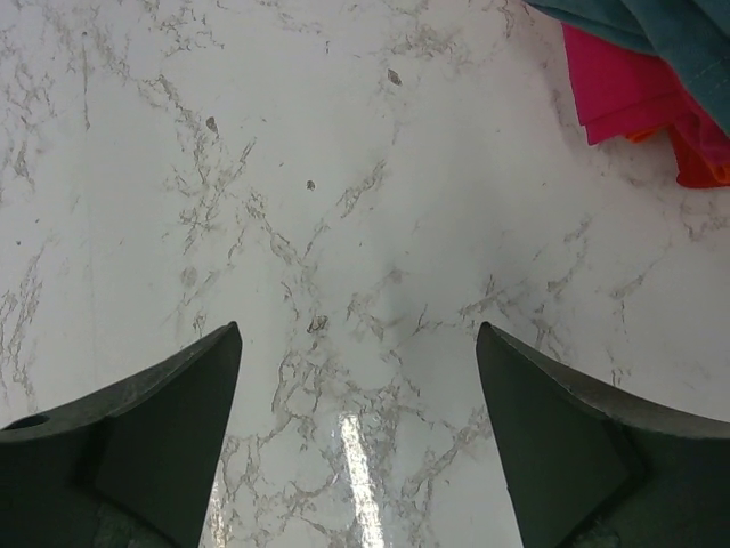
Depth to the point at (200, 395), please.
113 mm
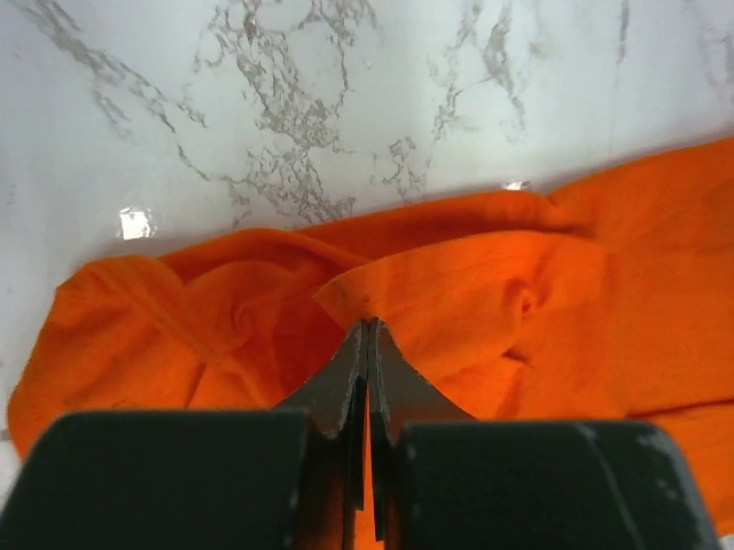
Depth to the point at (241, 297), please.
174 mm
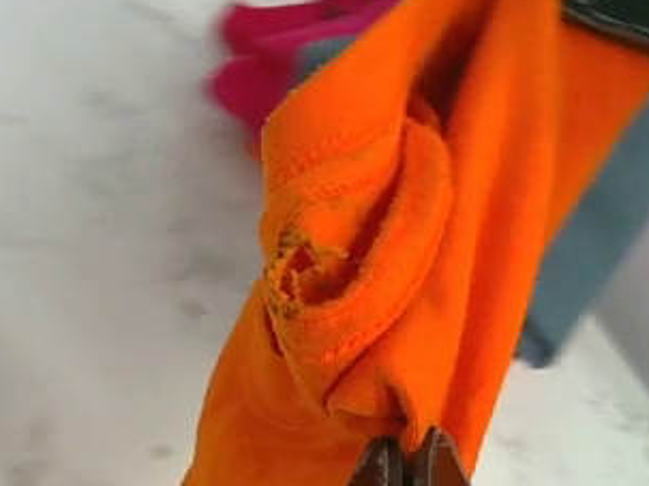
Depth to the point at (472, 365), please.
159 mm
